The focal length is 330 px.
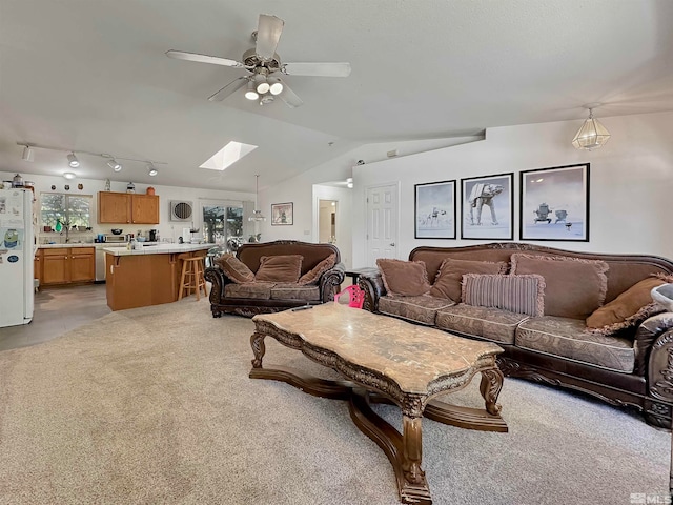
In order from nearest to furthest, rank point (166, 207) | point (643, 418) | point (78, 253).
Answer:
point (643, 418)
point (78, 253)
point (166, 207)

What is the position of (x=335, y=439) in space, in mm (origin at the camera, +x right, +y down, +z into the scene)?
(-3, 1044, 1820)

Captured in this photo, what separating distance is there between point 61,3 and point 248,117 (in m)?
2.83

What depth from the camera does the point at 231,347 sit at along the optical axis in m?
3.26

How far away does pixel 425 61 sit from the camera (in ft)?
9.93

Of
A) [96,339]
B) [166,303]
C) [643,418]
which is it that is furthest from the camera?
[166,303]

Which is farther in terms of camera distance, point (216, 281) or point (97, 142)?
point (97, 142)

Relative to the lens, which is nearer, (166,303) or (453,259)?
(453,259)

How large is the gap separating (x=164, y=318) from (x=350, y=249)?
548 centimetres

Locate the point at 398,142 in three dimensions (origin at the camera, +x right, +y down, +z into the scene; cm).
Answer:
(115, -205, 607)

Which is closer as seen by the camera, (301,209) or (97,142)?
(97,142)

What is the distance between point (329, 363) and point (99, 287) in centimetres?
706

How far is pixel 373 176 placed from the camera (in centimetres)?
638

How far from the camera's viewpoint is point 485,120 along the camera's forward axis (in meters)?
4.43

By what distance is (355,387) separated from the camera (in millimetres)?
2250

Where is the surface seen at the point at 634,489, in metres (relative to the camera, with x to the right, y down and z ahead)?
(1.33, 1.06, 1.45)

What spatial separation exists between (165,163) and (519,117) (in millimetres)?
6460

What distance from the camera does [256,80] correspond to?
2.71 meters

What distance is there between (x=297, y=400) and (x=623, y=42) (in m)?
3.57

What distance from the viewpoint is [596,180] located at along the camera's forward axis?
3.97 meters

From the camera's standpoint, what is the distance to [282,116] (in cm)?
507

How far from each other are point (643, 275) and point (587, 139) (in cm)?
176

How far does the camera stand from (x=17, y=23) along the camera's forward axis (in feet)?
8.68
